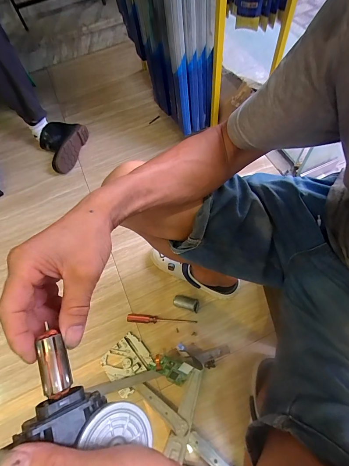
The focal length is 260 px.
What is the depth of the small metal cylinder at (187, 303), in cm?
74.5
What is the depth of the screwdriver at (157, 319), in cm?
73.7
